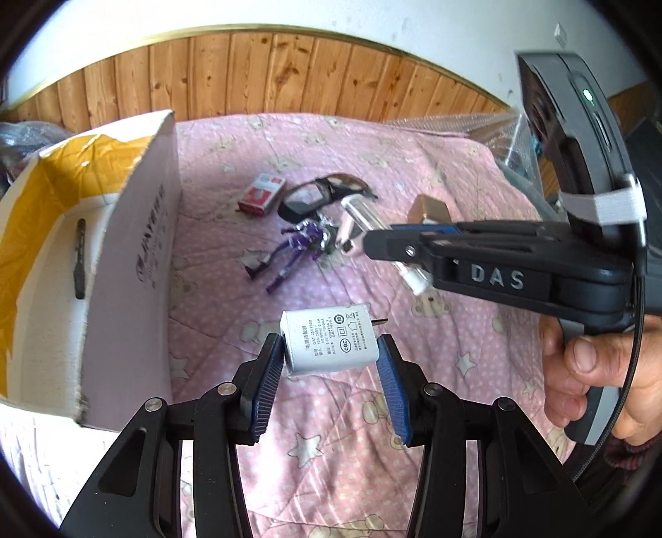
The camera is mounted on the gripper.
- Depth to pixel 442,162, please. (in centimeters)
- 53.3 centimeters
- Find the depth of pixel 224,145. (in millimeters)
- 389 millimeters
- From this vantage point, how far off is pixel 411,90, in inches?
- 21.2 inches
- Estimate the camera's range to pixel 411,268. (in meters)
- 0.153 meters
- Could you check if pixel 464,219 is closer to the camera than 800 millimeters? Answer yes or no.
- Yes
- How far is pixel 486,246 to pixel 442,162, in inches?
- 22.5 inches
